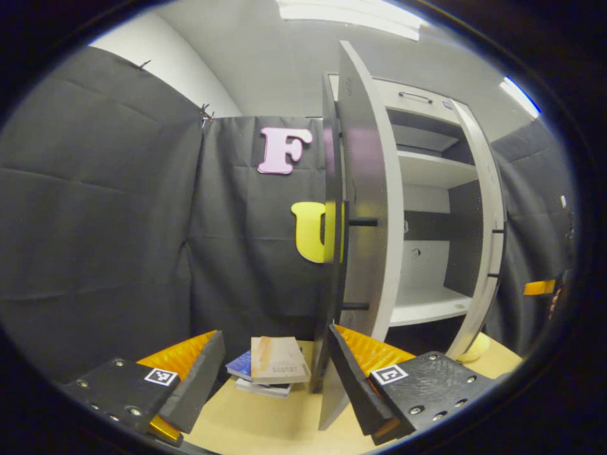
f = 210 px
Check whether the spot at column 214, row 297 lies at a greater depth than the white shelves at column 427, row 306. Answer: Yes.
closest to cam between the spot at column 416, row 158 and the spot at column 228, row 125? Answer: The spot at column 416, row 158.
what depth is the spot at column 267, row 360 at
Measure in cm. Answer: About 51.3 cm.
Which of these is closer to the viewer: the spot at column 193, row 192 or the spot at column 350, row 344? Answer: The spot at column 350, row 344.
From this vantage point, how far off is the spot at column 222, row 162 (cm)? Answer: About 97.0 cm.
